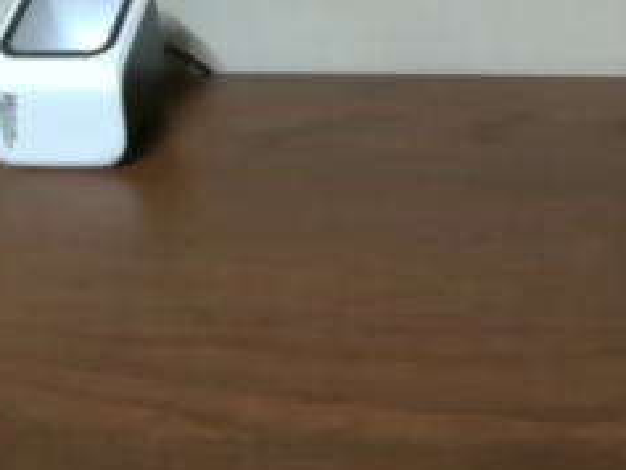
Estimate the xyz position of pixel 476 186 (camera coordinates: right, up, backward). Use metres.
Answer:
(0.093, 0.028, -0.476)

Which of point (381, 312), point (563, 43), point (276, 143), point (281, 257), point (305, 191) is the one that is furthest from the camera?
point (563, 43)

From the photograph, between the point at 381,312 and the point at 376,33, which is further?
the point at 376,33

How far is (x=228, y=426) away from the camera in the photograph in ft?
1.11

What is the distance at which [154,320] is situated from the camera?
397 mm

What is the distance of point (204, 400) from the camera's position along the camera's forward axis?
35.2 cm

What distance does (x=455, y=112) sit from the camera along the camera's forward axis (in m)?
0.56

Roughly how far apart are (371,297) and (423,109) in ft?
0.67

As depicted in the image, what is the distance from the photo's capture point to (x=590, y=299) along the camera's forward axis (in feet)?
1.26

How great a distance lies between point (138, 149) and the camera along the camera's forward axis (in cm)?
54.2

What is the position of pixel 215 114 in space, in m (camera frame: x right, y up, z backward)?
(-0.064, 0.081, -0.577)

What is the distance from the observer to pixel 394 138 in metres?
0.53

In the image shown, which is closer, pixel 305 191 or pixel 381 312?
pixel 381 312

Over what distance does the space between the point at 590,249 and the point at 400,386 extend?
0.437 ft

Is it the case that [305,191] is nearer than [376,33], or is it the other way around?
[305,191]

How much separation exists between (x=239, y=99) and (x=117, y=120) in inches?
4.61

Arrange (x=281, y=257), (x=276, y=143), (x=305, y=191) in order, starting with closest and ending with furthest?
1. (x=281, y=257)
2. (x=305, y=191)
3. (x=276, y=143)

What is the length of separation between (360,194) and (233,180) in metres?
0.08

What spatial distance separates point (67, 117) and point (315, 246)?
0.17m

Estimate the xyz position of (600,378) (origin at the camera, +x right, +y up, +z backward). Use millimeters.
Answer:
(117, -58, -341)

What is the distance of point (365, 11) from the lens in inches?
23.26

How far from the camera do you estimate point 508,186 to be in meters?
0.47

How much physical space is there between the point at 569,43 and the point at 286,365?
0.34 meters
